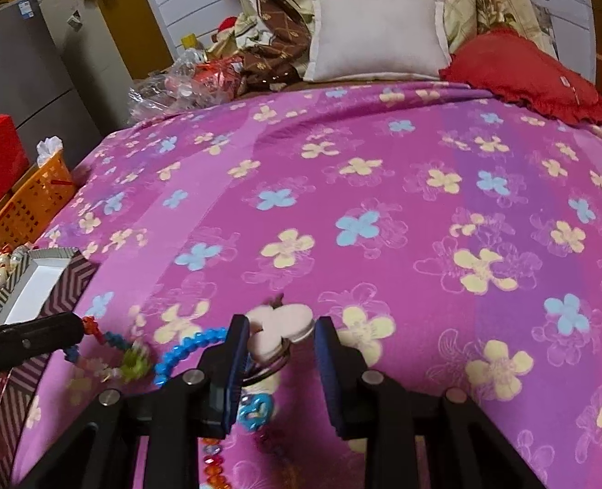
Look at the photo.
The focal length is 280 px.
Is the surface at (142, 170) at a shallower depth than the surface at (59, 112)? yes
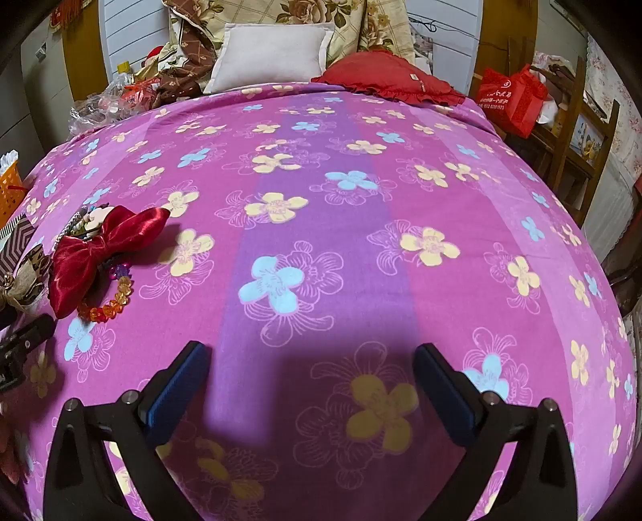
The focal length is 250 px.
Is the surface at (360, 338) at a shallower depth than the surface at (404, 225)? yes
